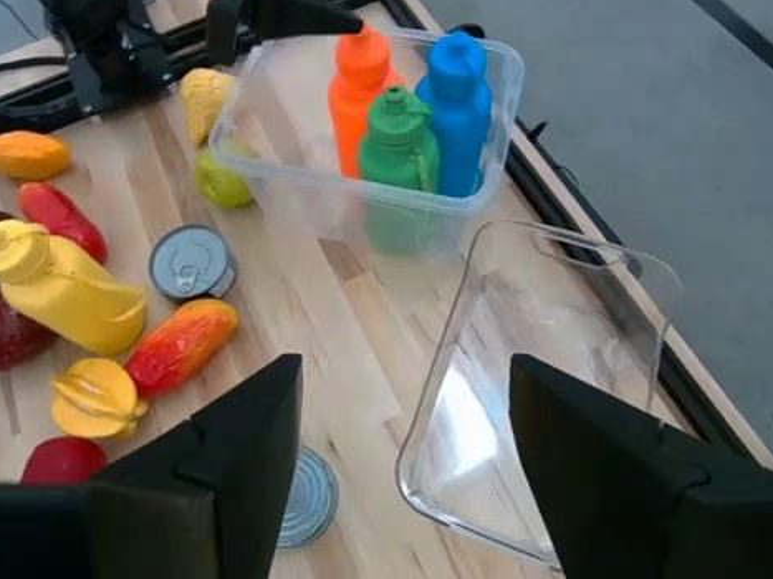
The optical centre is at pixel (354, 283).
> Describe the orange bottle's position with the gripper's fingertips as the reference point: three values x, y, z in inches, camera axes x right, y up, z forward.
-0.1, 7.7, 13.9
